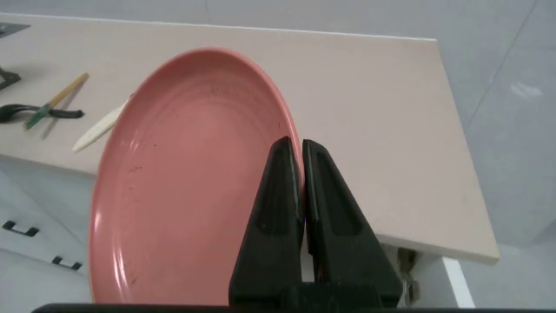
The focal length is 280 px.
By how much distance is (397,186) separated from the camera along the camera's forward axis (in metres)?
0.403

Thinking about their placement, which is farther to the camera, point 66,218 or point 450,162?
point 66,218

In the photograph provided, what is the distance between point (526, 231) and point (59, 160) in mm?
1463

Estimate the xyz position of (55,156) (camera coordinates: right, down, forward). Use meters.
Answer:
(-0.360, 0.003, 0.462)

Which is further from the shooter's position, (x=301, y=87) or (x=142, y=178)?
(x=301, y=87)

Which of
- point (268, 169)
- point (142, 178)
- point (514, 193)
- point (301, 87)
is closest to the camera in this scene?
point (268, 169)

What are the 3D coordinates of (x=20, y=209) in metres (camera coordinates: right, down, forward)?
(-0.655, 0.144, 0.727)

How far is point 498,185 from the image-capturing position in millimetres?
953

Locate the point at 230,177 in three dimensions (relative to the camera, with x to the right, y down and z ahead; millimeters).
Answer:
(-24, 13, 156)

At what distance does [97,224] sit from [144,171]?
46 millimetres

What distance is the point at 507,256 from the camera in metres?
1.073

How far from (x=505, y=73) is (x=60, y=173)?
3.266 feet

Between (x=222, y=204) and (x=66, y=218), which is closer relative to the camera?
(x=222, y=204)

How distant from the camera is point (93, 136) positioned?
0.483m

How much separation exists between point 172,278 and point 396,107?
50.1 cm

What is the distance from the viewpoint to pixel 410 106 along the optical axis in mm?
536

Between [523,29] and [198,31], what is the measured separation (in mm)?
812

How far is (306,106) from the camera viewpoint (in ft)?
1.832

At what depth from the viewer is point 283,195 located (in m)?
0.093

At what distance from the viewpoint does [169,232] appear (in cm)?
17.4

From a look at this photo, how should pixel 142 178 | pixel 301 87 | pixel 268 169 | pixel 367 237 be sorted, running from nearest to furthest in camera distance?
pixel 367 237 → pixel 268 169 → pixel 142 178 → pixel 301 87

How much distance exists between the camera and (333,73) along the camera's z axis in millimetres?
629

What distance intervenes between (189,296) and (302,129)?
1.251 feet
